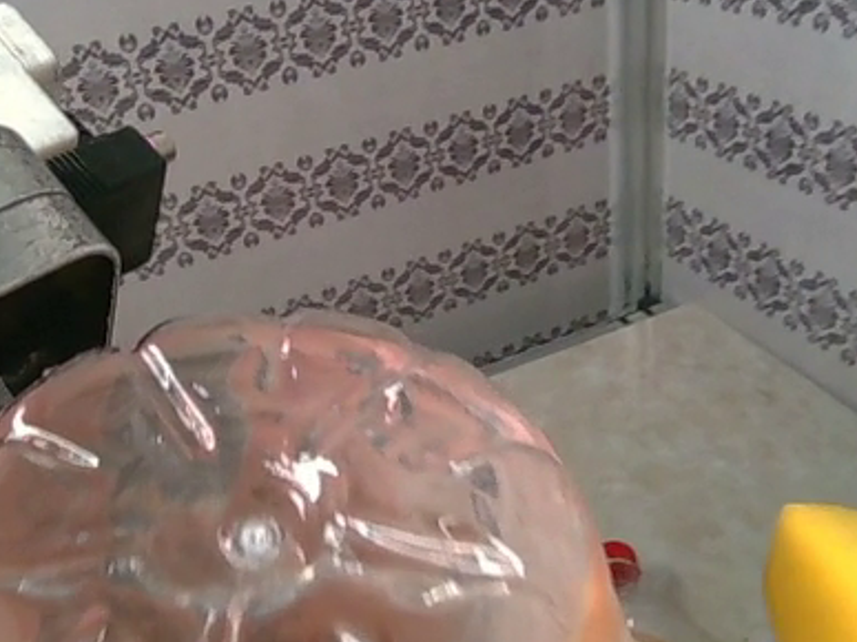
How far do I shift left or right to line up with the pink bottle at column 249, row 530? Answer in inches. Return JSON. Count right as positive.
Answer:
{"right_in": -0.4}
Wrist camera view: which way, up or down, to aim the gripper at the pink bottle at column 249, row 530? Return JSON.
Answer:
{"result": "up"}
